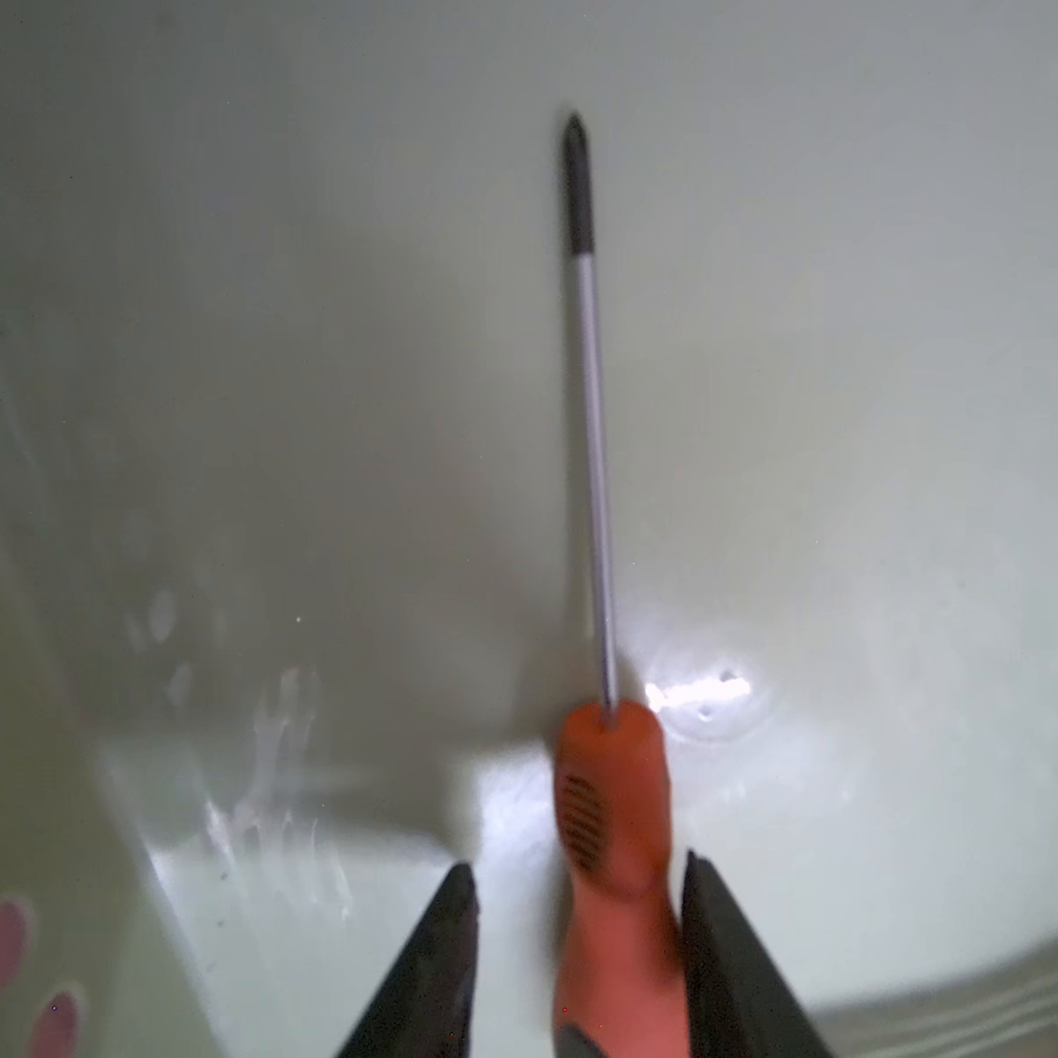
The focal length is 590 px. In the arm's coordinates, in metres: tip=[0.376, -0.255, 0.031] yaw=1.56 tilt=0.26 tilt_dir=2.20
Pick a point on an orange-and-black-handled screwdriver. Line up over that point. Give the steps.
Orange-and-black-handled screwdriver: pixel (608, 824)
Where the gripper would land: (590, 870)
Error right in the picture ≈ 0.001 m
Error up in the picture ≈ 0.014 m
Picture right, in the arm's axes = (cos(yaw), sin(yaw)) = (cos(1.56), sin(1.56)) = (0.011, 1.000)
Picture up, in the arm's axes = (-sin(yaw), cos(yaw)) = (-1.000, 0.011)
Move = error right × picture right + error up × picture up = 0.001 × (0.011, 1.000) + 0.014 × (-1.000, 0.011) = (-0.014, 0.001) m
Target = tip + move = (0.376, -0.255) + (-0.014, 0.001) = (0.362, -0.254) m
Length of the move = √((-0.014)² + 0.001²) = 0.014 m
Already lined up (within 0.02 m)? 0.014 < 0.02, so yes
